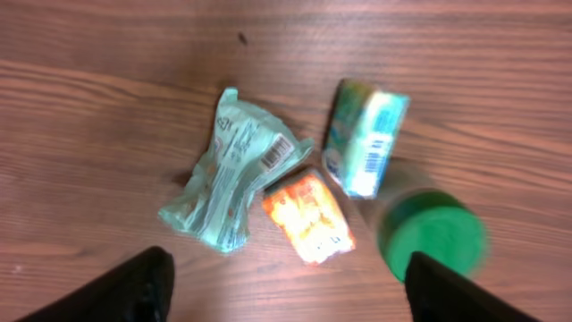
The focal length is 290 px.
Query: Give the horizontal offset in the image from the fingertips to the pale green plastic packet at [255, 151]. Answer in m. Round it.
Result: 0.02 to the left
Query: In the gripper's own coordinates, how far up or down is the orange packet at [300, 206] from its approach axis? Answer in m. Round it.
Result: 0.06 down
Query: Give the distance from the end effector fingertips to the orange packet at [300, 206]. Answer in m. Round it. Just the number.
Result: 0.14
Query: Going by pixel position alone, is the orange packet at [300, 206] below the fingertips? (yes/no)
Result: no
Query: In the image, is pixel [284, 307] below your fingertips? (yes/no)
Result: yes
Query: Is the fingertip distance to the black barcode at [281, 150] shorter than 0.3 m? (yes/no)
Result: yes
